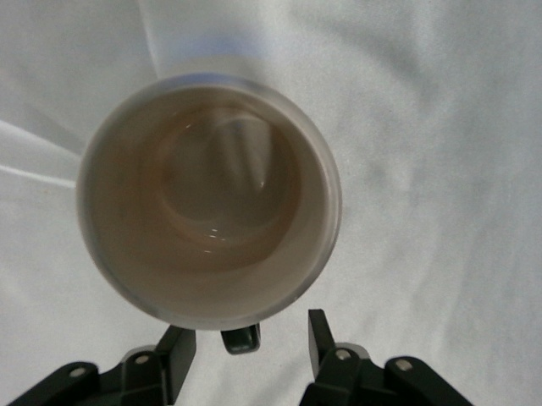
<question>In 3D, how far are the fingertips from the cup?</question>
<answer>79 millimeters</answer>
